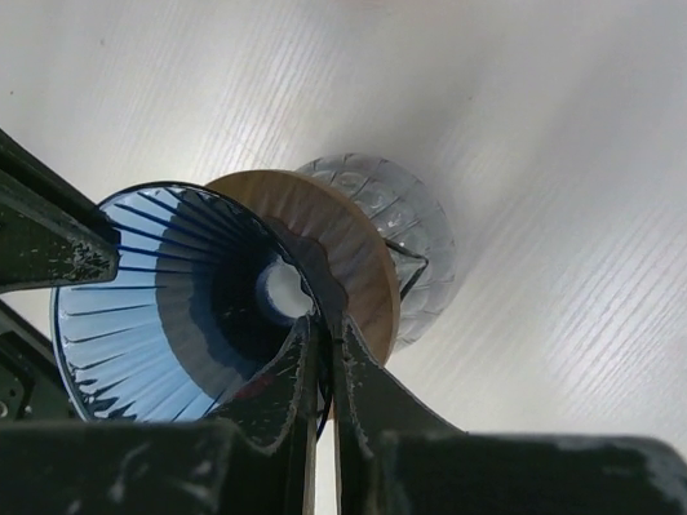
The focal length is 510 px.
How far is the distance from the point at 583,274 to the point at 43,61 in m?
0.361

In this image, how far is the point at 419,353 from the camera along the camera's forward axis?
0.285 m

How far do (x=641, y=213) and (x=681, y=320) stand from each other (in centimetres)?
5.5

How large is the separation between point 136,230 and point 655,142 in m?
0.223

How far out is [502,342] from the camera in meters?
0.268

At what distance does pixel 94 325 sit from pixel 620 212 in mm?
230

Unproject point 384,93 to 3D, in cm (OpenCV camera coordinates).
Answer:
(2.1, -8.6, 26.5)

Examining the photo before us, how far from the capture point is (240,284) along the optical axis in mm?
205

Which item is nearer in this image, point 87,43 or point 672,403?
point 672,403

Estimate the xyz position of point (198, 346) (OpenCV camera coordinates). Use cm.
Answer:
(-5.5, 3.4, 19.3)

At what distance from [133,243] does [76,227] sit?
1.03 inches

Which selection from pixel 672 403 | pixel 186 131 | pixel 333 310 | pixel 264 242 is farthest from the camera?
pixel 186 131

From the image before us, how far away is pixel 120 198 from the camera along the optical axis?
0.504ft

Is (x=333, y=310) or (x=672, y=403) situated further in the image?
(x=672, y=403)

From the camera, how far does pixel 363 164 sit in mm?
269

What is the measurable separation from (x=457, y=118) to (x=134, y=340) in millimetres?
182

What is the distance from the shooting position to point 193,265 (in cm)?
18.8

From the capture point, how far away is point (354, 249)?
0.571 ft

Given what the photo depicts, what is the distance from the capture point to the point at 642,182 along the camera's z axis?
0.232m

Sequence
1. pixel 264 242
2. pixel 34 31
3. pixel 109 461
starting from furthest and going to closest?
pixel 34 31 → pixel 264 242 → pixel 109 461

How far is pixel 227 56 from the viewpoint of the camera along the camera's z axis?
0.955 ft

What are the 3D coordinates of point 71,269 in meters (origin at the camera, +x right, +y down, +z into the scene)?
(-0.080, 0.003, 0.148)

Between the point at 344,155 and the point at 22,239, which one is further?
the point at 344,155
